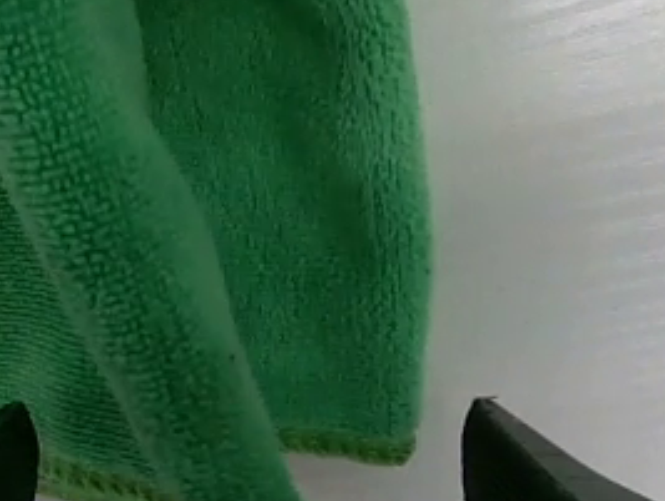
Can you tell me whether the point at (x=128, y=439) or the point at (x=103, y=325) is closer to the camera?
The point at (x=103, y=325)
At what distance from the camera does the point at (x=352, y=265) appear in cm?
15.4 cm
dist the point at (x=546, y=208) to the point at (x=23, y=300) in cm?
8.8 cm
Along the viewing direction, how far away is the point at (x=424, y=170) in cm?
15.2 cm
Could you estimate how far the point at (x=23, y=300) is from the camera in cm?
16.4 cm
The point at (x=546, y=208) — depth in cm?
15.7 cm
